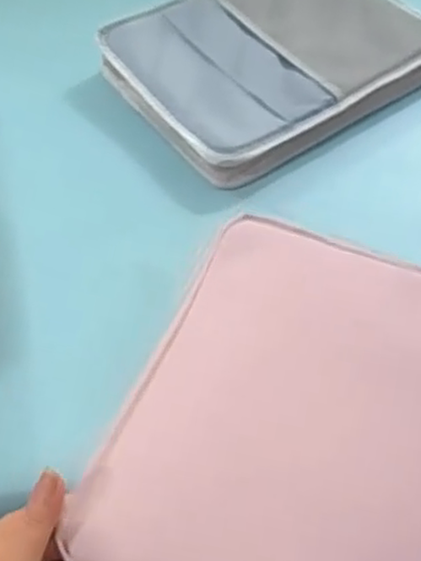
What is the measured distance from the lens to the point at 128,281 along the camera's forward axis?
1.790ft

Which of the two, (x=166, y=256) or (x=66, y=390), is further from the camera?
(x=166, y=256)

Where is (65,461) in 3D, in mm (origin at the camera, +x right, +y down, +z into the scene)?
(-104, 130, 481)

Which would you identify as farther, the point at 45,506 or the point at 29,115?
the point at 29,115

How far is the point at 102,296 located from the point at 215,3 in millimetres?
333

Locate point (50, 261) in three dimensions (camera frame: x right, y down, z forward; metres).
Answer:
(-0.132, -0.016, 0.553)

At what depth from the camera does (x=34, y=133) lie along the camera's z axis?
632 millimetres

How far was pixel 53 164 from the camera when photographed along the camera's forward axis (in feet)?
2.004

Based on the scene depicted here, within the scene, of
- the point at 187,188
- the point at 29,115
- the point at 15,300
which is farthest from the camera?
the point at 29,115

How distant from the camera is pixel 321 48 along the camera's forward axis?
0.633 m

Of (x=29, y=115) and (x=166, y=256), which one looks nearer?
(x=166, y=256)

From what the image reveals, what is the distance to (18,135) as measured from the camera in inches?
24.83

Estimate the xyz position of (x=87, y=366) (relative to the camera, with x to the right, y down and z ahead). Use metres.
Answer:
(-0.093, 0.065, 0.507)

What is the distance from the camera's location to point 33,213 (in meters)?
0.579

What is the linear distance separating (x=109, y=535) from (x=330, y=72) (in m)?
0.437

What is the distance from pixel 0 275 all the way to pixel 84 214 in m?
0.089

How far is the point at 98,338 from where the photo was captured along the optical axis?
518 mm

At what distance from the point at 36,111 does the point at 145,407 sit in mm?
349

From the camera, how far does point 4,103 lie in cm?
65.5

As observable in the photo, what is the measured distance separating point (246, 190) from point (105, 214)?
0.407 ft

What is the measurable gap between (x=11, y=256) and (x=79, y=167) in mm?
109

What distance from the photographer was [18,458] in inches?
18.72

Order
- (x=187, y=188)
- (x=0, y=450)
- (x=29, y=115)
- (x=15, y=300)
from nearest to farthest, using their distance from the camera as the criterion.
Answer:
(x=0, y=450), (x=15, y=300), (x=187, y=188), (x=29, y=115)
